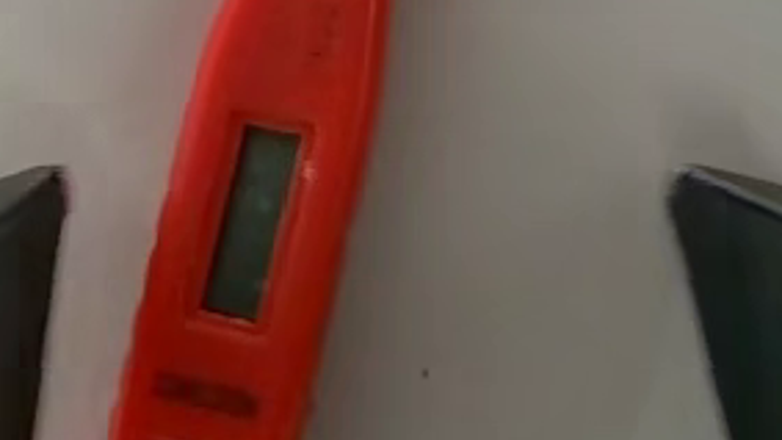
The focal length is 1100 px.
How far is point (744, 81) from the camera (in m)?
0.096
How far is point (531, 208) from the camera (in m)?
0.097
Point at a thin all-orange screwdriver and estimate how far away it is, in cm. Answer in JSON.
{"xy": [272, 178], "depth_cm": 9.5}
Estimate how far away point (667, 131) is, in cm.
9.7
